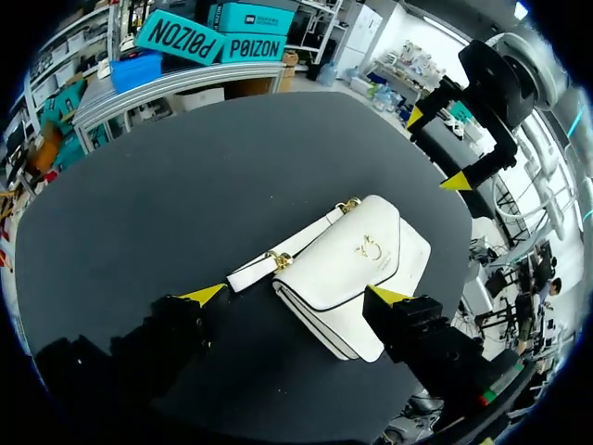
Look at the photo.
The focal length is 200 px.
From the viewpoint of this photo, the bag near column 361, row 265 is 20 centimeters away.
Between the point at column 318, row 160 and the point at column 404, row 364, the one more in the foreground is the point at column 404, row 364.
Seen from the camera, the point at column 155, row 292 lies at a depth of 17 centimeters.
